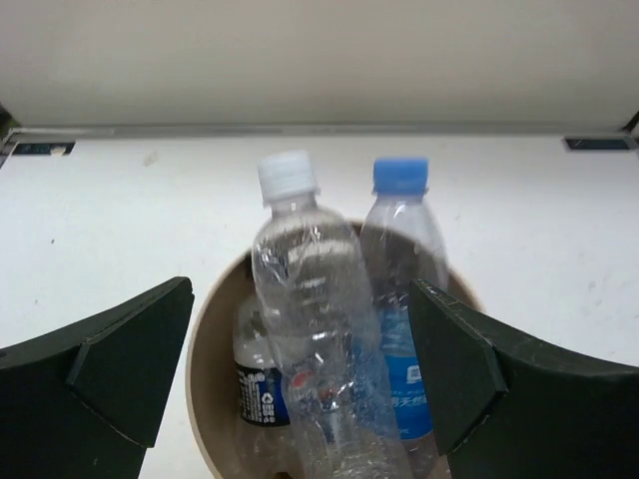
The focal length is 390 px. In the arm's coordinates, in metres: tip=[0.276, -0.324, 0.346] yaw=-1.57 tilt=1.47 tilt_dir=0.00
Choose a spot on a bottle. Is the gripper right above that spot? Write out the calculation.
Bottle: at (310, 269)
Spot straight below the gripper: (301, 338)
Gap right in the image ≈ 0.004 m
Gap up in the image ≈ 0.030 m
Image right, in the arm's axes = (cos(yaw), sin(yaw)) = (cos(-1.57), sin(-1.57)) = (0.001, -1.000)
Image up, in the arm's axes = (-sin(yaw), cos(yaw)) = (1.000, 0.001)
Move = gap right × image right + gap up × image up = 0.004 × (0.001, -1.000) + 0.030 × (1.000, 0.001) = (0.030, -0.004) m
New position = tip + move = (0.276, -0.324) + (0.030, -0.004) = (0.306, -0.328) m
Length of the move = √(0.030² + (-0.004)²) = 0.030 m
Lined up (within 0.02 m)? 0.030 ≥ 0.02, so no
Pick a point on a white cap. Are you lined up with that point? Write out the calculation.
White cap: at (287, 175)
Spot straight below the gripper: (301, 338)
Gap right in the image ≈ -0.007 m
Gap up in the image ≈ 0.071 m
Image right, in the arm's axes = (cos(yaw), sin(yaw)) = (cos(-1.57), sin(-1.57)) = (0.001, -1.000)
Image up, in the arm's axes = (-sin(yaw), cos(yaw)) = (1.000, 0.001)
Move = gap right × image right + gap up × image up = -0.007 × (0.001, -1.000) + 0.071 × (1.000, 0.001) = (0.071, 0.007) m
New position = tip + move = (0.276, -0.324) + (0.071, 0.007) = (0.347, -0.317) m
Length of the move = √(0.071² + 0.007²) = 0.071 m
Lined up (within 0.02 m)? 0.071 ≥ 0.02, so no
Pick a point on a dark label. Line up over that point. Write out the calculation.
Dark label: at (263, 408)
Spot straight below the gripper: (301, 338)
Gap right in the image ≈ -0.026 m
Gap up in the image ≈ -0.018 m
Image right, in the arm's axes = (cos(yaw), sin(yaw)) = (cos(-1.57), sin(-1.57)) = (0.001, -1.000)
Image up, in the arm's axes = (-sin(yaw), cos(yaw)) = (1.000, 0.001)
Move = gap right × image right + gap up × image up = -0.026 × (0.001, -1.000) + (-0.018) × (1.000, 0.001) = (-0.018, 0.026) m
New position = tip + move = (0.276, -0.324) + (-0.018, 0.026) = (0.258, -0.298) m
Length of the move = √((-0.018)² + 0.026²) = 0.032 m
Lined up before moving (within 0.02 m)? 0.032 ≥ 0.02, so no
